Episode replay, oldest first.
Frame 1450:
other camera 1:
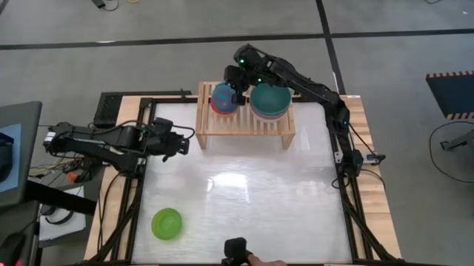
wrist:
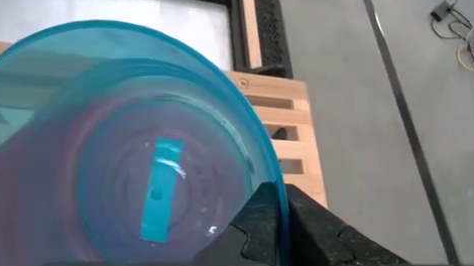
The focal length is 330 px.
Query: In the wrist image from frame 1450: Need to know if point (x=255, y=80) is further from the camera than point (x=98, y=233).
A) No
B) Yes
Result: B
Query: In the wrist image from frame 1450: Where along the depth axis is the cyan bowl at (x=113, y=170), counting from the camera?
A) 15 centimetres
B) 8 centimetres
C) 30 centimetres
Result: A
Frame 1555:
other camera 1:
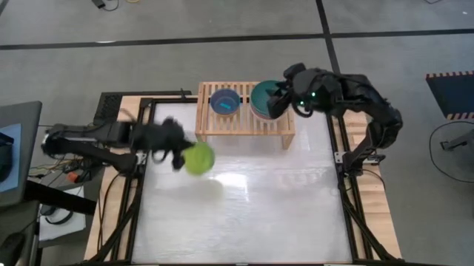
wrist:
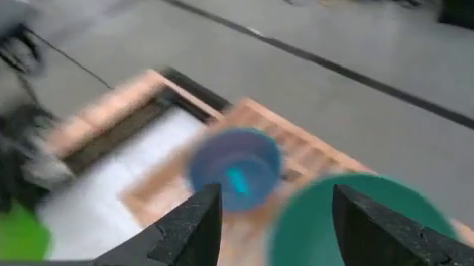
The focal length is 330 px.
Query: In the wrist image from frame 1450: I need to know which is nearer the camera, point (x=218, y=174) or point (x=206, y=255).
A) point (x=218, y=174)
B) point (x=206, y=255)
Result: B
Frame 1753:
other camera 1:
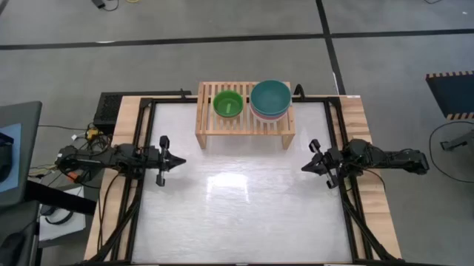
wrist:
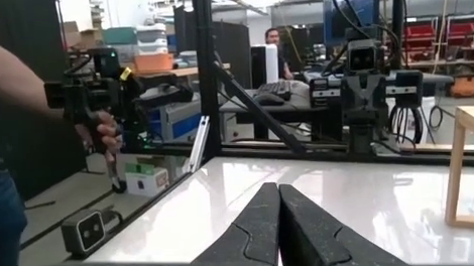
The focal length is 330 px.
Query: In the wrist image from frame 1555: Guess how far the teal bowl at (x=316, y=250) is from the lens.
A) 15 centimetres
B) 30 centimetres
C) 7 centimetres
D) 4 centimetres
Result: B
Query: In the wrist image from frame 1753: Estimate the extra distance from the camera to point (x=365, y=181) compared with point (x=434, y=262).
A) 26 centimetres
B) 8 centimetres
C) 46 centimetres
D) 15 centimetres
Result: A
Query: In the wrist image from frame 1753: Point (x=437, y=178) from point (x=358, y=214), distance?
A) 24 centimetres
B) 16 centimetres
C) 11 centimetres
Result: A
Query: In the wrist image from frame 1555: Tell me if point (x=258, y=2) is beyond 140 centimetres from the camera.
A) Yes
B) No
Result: A
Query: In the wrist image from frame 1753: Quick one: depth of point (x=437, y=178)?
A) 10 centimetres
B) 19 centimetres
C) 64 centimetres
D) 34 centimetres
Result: C
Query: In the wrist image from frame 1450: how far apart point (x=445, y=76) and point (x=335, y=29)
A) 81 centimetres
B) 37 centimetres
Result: A
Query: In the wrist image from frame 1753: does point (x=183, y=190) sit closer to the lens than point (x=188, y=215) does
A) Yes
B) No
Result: B
